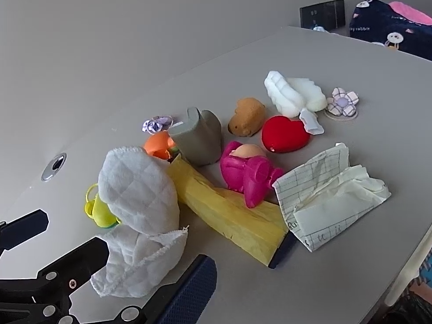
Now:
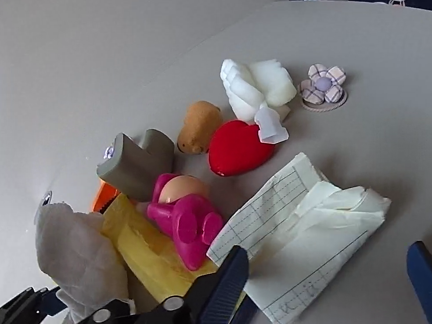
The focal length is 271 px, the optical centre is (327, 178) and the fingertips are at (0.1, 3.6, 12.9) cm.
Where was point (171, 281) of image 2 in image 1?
[237, 216]
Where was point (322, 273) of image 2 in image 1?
[347, 222]
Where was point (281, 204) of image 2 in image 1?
[324, 171]
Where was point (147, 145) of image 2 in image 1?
[205, 122]
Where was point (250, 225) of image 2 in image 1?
[306, 179]
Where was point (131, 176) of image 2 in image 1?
[199, 139]
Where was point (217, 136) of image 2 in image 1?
[270, 123]
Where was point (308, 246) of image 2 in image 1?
[343, 203]
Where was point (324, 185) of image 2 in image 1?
[360, 167]
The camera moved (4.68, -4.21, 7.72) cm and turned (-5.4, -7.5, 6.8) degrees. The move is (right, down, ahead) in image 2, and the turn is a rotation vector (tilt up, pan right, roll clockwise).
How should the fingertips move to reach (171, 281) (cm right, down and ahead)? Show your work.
In image 1: (237, 216)
Lens distortion: too large to triangulate
Depth ≈ 12.3 cm
Right of the camera ≈ -8.6 cm
Down from the camera ≈ 5.7 cm
From the fingertips = (right, down, depth) − fingertips = (-8.6, 5.7, 12.3) − (0.1, 3.6, 12.9) = (-8.7, 2.1, -0.6) cm
Between the fingers? no
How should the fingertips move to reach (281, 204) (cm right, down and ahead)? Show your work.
In image 1: (324, 171)
Lens distortion: small
Without the rotation = (324, 171) rotated by (5.4, 7.5, -6.8) degrees = (357, 143)
Disparity in x = 357 − 281 = 76 px
Pixels from centre = 357 − 327 = 30 px
Depth = (focal length × move right − pixels from centre × move ahead) / disparity = (271 × 4.68 − 30 × 7.72) / 76 = (1268.28 − 231.6) / 76 = 1036.68 / 76 = 13.6 cm
Right of the camera = (x − centre x) × depth / focal length = (281 − 327) × 13.6 / 271 = -2.3 cm
Down from the camera = (y − centre y) × depth / focal length = (204 − 178) × 13.6 / 271 = 1.3 cm
From the fingertips = (right, down, depth) − fingertips = (-2.3, 1.3, 13.6) − (0.1, 3.6, 12.9) = (-2.4, -2.3, 0.7) cm
Between the fingers? no
